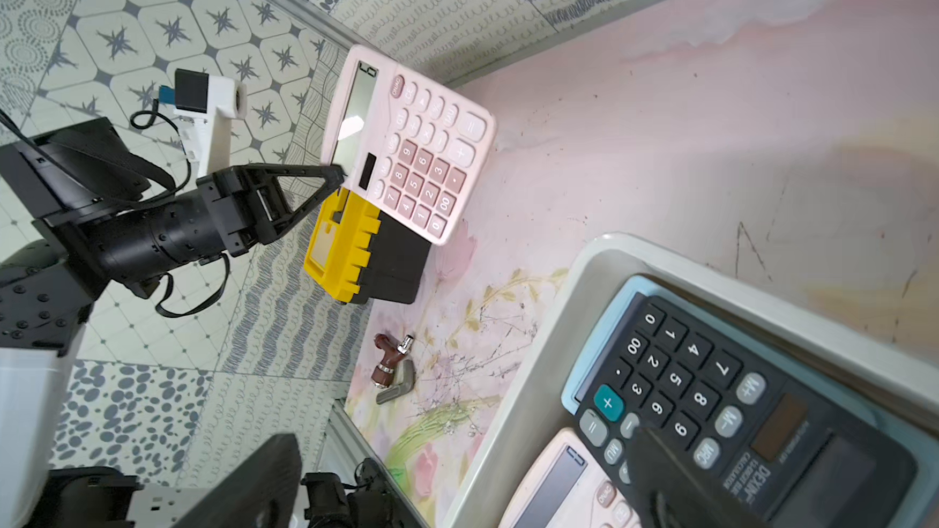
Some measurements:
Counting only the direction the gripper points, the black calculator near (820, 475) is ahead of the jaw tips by 4.5 cm.
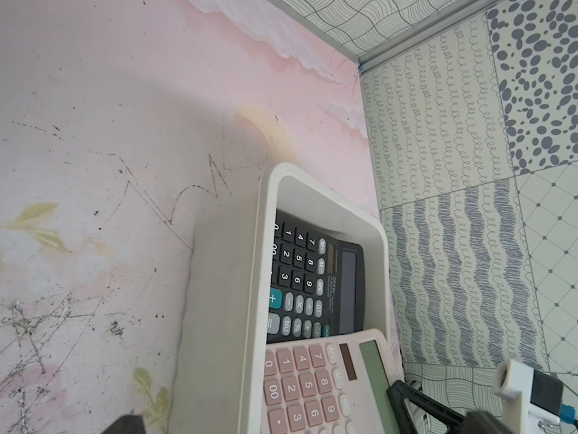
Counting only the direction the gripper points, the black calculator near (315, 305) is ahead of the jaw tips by 22.6 cm.
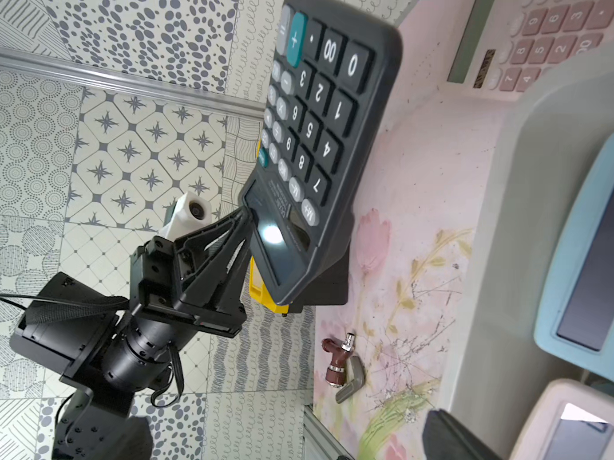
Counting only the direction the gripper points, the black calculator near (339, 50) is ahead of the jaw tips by 9.0 cm.
